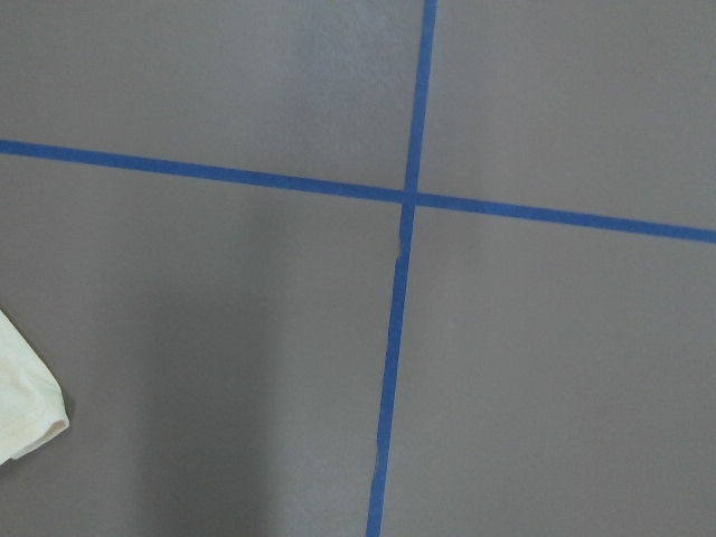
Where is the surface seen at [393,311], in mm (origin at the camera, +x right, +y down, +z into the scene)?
(26, 34, 392)

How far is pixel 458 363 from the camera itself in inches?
15.38

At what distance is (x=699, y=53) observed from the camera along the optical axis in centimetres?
43.6

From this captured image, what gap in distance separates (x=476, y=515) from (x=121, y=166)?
370 millimetres

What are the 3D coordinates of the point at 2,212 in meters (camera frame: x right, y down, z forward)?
(-0.265, -0.041, 0.382)

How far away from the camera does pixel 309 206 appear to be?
0.399m

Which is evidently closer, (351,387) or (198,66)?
(351,387)

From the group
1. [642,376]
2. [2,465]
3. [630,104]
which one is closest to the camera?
[2,465]

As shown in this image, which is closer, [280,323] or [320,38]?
[280,323]

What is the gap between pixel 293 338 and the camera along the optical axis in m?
0.385

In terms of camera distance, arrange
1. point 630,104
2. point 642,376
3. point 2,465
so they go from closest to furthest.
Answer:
point 2,465
point 642,376
point 630,104

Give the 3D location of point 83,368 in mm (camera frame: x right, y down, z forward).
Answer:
(-198, 73, 371)

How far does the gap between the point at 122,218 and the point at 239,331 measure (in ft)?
0.403

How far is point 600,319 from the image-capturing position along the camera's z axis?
40.3 cm

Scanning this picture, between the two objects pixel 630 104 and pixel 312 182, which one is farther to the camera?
pixel 630 104

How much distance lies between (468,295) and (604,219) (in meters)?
0.128

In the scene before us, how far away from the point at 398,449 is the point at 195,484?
147 millimetres

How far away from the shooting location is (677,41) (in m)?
0.436

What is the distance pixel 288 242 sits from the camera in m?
0.394

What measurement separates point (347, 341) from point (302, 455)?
8.8 cm

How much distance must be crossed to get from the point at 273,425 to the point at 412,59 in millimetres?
306

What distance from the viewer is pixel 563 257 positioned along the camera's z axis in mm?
407

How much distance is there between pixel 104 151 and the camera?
39.3cm
